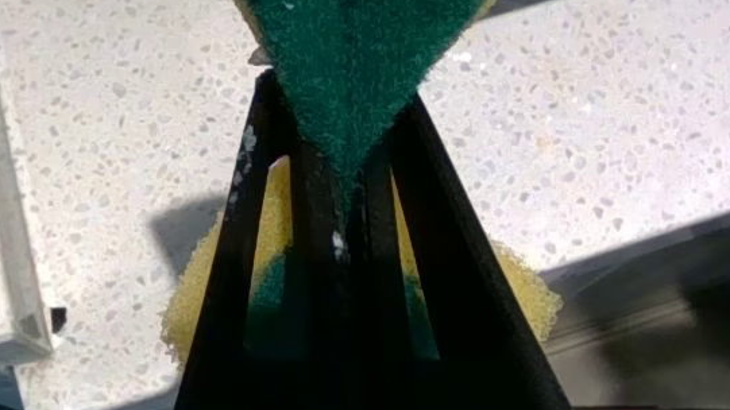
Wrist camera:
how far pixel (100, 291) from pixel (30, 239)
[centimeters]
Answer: 3.1cm.
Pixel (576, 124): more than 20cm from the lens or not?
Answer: Yes.
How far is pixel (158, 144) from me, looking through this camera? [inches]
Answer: 12.6in.
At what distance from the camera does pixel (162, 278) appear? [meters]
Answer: 0.306m.
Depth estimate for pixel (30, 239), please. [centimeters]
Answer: 30.1cm.
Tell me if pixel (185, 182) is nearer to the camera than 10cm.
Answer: No.
